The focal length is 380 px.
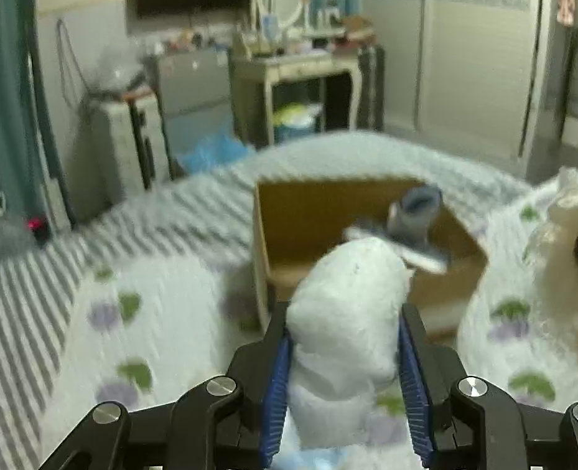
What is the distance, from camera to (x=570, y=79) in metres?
2.385

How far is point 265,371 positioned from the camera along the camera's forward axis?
0.089 meters

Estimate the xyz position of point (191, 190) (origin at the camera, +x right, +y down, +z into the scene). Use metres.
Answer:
(-0.164, -0.073, 0.627)

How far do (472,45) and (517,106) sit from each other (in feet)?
1.589

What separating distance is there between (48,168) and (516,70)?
2.702 meters

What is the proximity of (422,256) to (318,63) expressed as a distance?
6.588ft

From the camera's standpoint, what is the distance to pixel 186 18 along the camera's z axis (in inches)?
73.99

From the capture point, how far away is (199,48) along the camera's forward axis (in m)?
1.707

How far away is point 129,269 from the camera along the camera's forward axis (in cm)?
45.4

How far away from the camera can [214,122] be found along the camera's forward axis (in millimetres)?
1899

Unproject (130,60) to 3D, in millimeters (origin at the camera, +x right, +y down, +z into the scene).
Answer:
(-793, -820, 1616)

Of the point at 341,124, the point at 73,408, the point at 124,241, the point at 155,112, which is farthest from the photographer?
the point at 341,124

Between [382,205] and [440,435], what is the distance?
0.434 m

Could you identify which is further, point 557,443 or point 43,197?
point 43,197

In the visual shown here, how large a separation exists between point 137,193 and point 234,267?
1.450m

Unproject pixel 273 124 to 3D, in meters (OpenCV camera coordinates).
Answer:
(-0.099, -0.635, 2.157)

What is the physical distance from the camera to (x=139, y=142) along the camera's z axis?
165.8 cm

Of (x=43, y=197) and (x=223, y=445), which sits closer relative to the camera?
(x=223, y=445)

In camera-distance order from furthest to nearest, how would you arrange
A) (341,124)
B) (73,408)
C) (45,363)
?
(341,124)
(45,363)
(73,408)

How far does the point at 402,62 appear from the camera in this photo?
8.049ft

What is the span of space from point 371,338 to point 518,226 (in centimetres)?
54.5

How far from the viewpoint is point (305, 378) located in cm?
9.8
